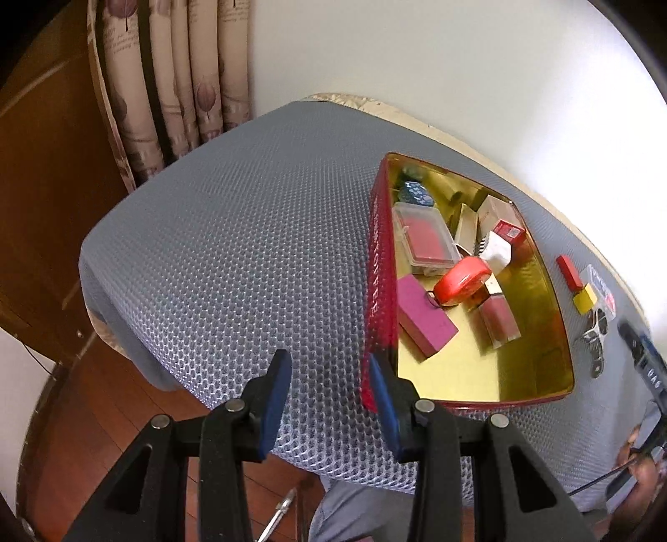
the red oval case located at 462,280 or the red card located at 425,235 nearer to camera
red oval case

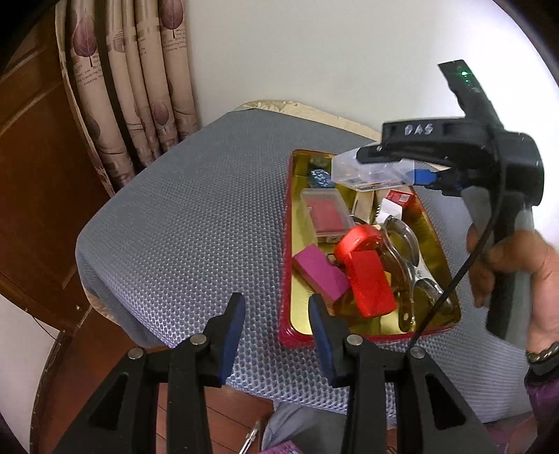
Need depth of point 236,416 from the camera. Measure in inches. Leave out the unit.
20.8

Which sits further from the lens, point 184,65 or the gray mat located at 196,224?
point 184,65

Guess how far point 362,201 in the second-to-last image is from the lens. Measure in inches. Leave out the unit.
10.3

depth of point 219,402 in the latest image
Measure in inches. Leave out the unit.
21.8

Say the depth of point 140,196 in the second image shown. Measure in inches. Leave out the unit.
11.1

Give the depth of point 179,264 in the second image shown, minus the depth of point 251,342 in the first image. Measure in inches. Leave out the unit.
2.1

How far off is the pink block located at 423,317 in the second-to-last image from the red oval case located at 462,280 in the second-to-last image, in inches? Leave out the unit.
1.6

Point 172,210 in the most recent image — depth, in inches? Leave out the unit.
10.5

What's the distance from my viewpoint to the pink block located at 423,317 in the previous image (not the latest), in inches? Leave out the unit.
6.8

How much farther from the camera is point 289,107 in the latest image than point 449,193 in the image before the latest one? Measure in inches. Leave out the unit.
9.1

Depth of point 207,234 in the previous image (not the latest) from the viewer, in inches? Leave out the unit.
8.4

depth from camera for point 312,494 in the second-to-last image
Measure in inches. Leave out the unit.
20.8

